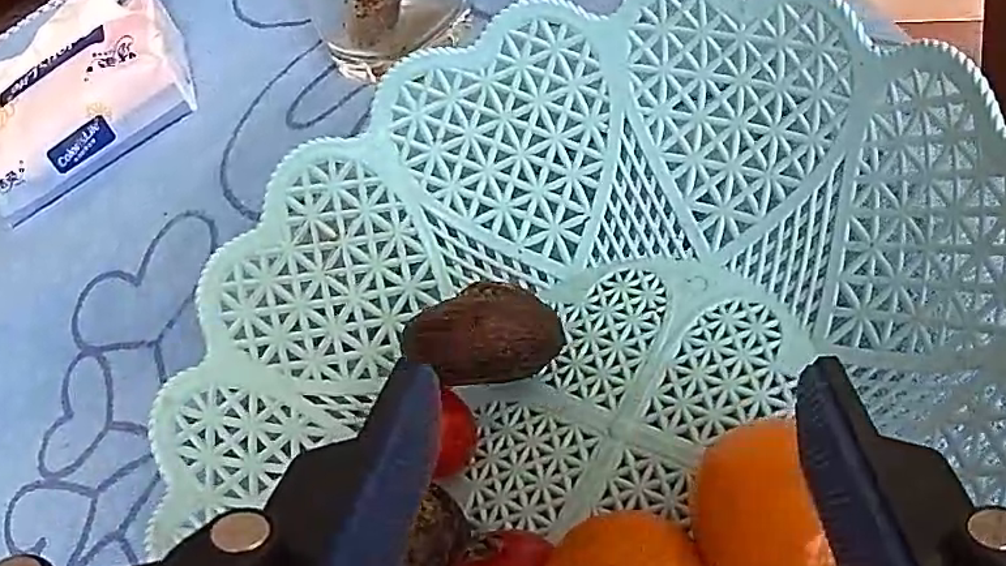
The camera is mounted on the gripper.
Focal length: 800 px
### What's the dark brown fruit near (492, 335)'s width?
Roughly 2.5 cm.

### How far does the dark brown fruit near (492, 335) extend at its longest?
My estimate is 4.1 cm.

